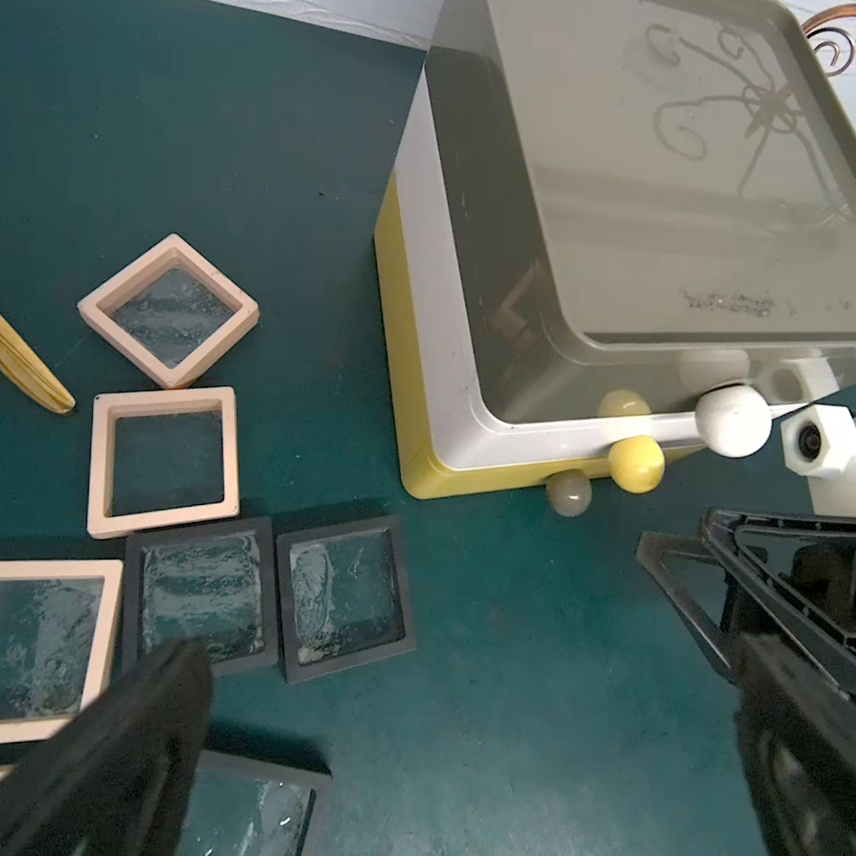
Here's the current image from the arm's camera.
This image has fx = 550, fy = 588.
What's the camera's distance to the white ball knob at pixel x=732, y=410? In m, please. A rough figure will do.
0.21

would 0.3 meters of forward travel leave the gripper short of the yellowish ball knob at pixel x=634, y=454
No.

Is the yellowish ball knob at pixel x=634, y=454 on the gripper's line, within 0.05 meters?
No.

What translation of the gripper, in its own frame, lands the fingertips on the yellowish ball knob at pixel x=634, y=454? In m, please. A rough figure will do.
right: 0.08, down: 0.07 and forward: 0.16

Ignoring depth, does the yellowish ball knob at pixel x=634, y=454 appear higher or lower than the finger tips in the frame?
Higher.

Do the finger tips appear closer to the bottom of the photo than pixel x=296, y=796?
No.

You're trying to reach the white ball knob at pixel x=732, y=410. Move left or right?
right

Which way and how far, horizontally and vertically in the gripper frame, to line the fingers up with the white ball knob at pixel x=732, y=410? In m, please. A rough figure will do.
right: 0.10 and down: 0.02

